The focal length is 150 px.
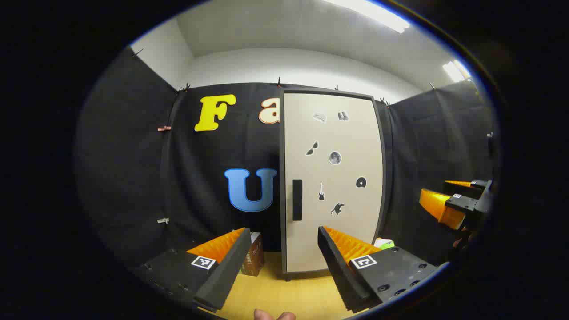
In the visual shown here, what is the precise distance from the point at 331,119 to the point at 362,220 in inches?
17.27

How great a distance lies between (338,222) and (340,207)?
6.2 cm

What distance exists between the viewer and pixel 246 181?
33.76 inches

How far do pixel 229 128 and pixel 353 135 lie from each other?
74.3 cm

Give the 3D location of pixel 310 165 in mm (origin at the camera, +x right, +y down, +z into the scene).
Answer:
(89, 12, 456)

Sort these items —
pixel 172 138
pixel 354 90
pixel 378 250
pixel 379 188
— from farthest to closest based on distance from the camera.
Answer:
1. pixel 354 90
2. pixel 172 138
3. pixel 379 188
4. pixel 378 250

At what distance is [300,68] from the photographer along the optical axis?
3.306ft

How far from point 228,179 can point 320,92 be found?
746 mm

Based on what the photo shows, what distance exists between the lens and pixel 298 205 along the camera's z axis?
421mm

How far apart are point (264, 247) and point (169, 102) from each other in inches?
53.94

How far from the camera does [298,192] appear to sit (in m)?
0.42

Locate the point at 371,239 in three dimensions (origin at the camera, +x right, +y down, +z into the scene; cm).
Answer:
(36.6, 36.7, 42.0)

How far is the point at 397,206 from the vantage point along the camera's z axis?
858 millimetres

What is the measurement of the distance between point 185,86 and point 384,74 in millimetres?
2109

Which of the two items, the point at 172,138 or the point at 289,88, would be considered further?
the point at 172,138

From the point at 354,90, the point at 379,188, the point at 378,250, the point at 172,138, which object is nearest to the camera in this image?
the point at 378,250

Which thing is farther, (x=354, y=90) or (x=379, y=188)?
(x=354, y=90)

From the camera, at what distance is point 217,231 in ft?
2.59

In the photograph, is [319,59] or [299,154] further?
[319,59]

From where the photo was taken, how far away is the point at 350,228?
0.43 meters

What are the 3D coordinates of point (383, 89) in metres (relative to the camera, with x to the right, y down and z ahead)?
(1.066, -0.875, 1.049)

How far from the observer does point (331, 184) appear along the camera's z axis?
44.9cm

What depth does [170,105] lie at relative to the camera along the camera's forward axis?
725 millimetres
